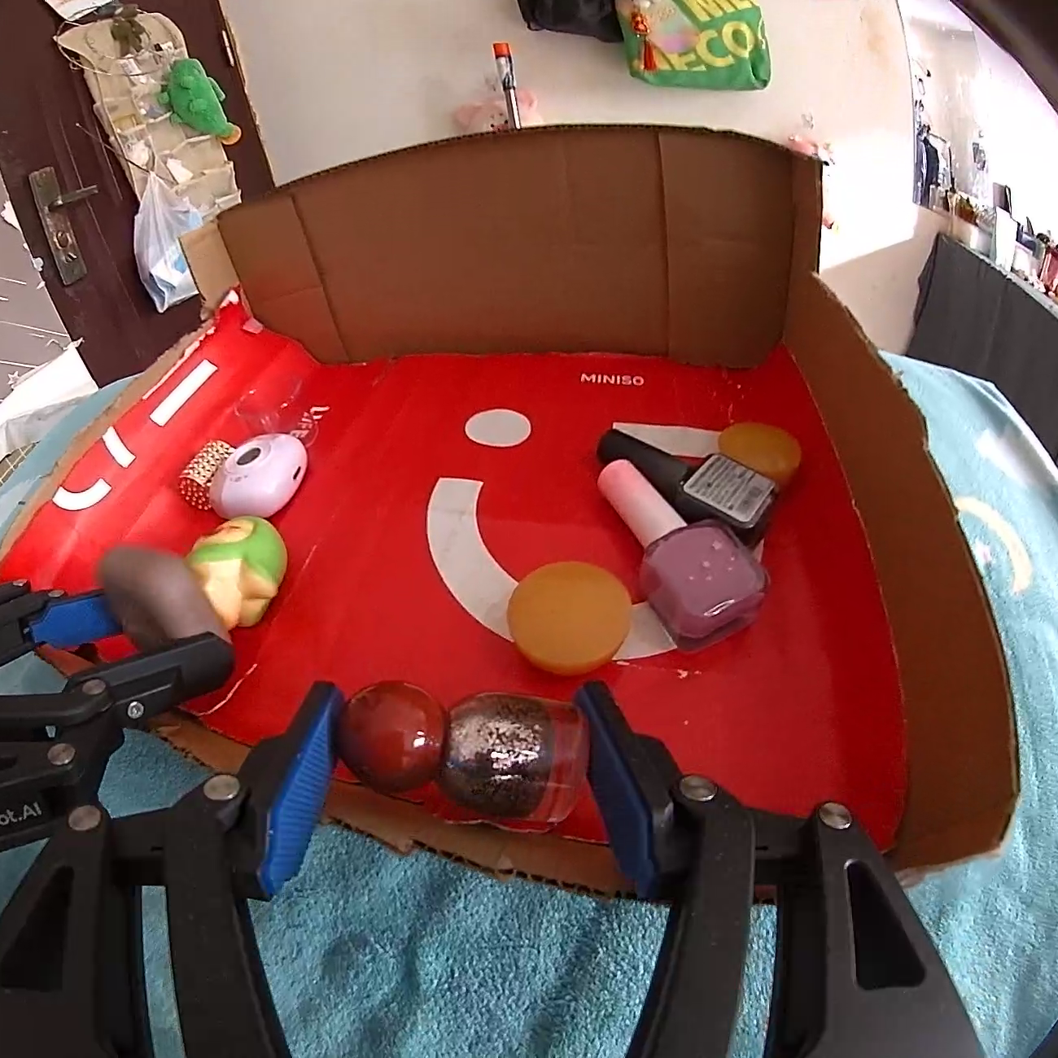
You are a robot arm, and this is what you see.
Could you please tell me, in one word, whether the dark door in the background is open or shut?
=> Shut
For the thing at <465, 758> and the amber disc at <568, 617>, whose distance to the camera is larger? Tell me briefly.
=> I'd go with the amber disc.
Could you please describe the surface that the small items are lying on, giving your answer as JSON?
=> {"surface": "red-lined inside of a cardboard box"}
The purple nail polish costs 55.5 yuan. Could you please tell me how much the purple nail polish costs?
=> The purple nail polish costs 55.5 yuan.
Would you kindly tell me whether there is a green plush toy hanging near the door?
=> Yes, a green plush toy is hanging near the door.
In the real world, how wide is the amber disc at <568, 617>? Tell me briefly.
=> My estimate is 3.7 centimetres.
